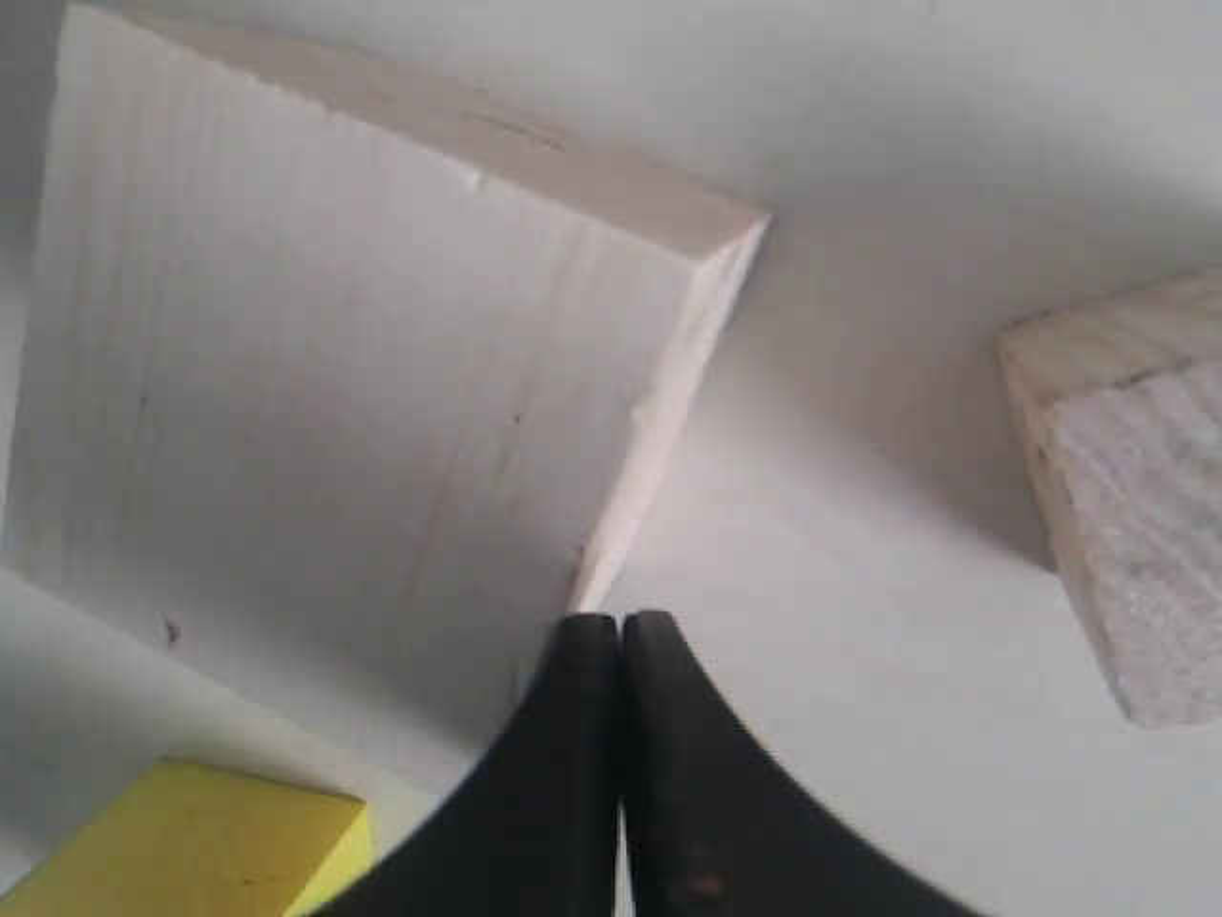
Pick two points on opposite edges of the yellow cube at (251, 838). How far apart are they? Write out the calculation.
Actual span ≈ 7.0 cm
Edges: (73, 838), (371, 838)
Span in the image = 371 - 73 = 298 px
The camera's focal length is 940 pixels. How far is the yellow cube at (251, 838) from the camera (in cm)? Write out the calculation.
Distance = focal length × actual span / span in the image = 940 × 7.0 / 298 = 22.1 cm
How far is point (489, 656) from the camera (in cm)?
12.1
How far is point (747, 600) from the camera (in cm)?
19.5
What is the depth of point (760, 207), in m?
0.173
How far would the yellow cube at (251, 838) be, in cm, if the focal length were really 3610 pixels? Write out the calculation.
Distance = focal length × actual span / span in the image = 3610 × 7.0 / 298 = 84.8 cm
